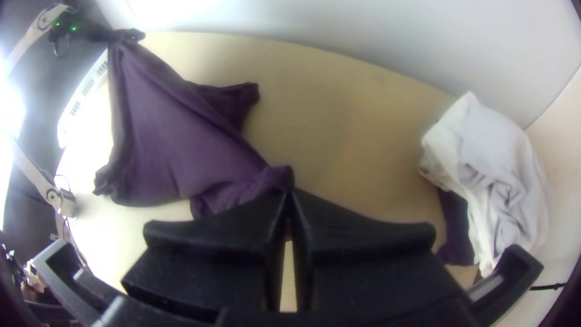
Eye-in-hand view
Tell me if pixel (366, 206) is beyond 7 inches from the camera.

yes

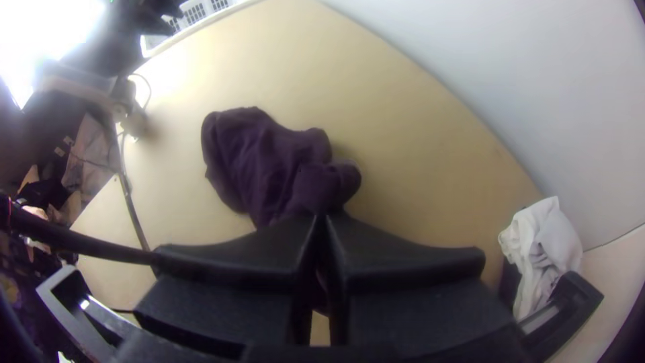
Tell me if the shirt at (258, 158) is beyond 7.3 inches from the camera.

yes

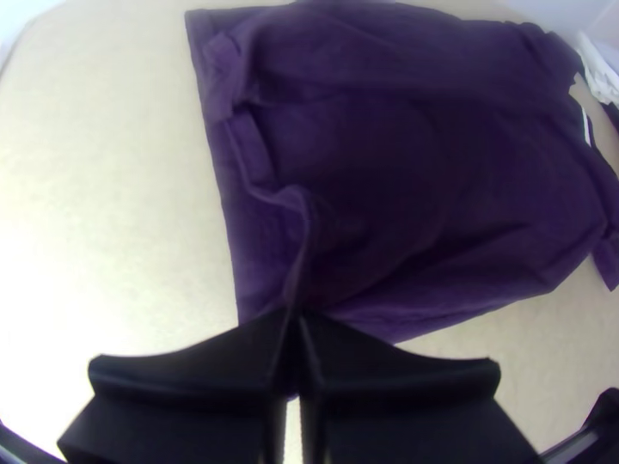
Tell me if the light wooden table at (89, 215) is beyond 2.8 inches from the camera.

yes

